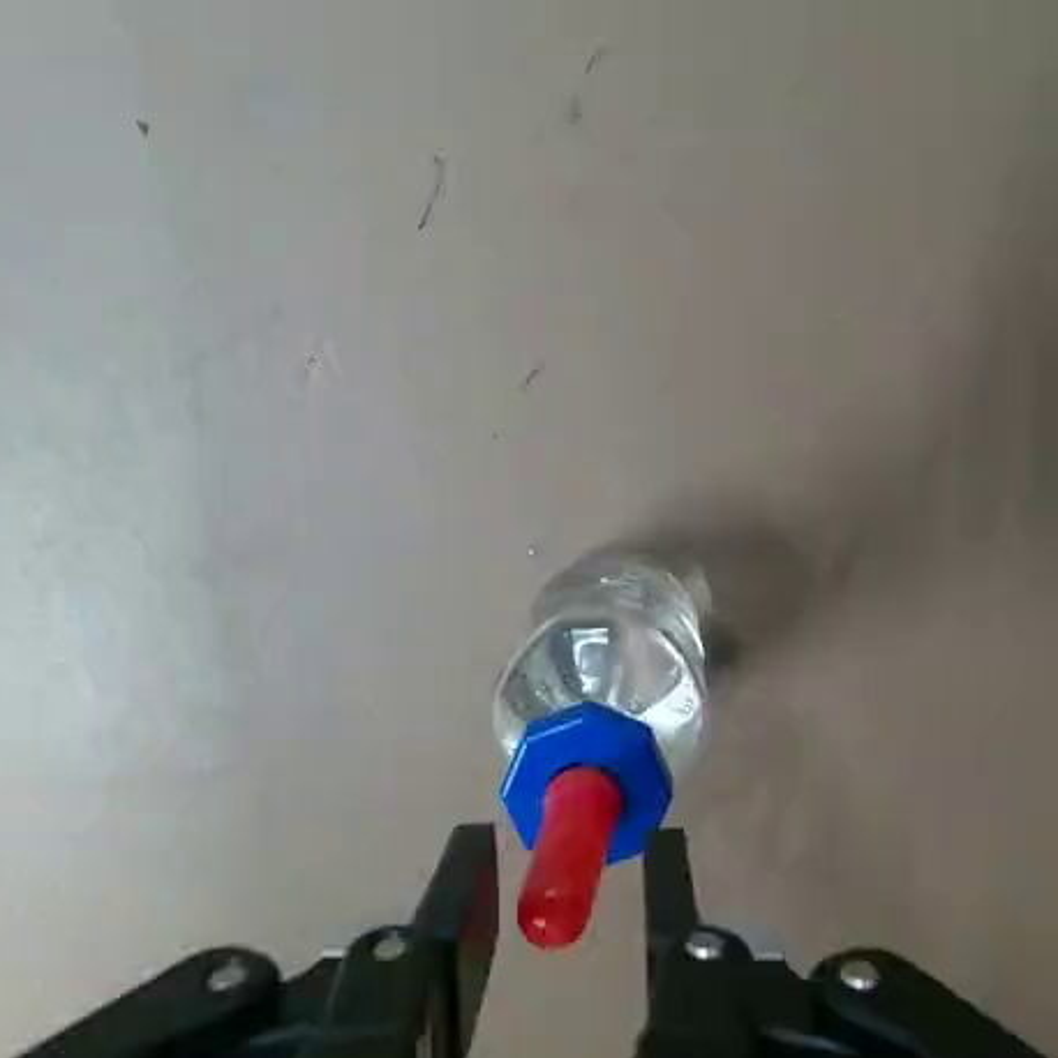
How wide must the gripper open to fit around the red-topped dropper in inches? 0.5 inches.
I want to know how far the red-topped dropper is from the camera. (Unit: inches) 7.1 inches.
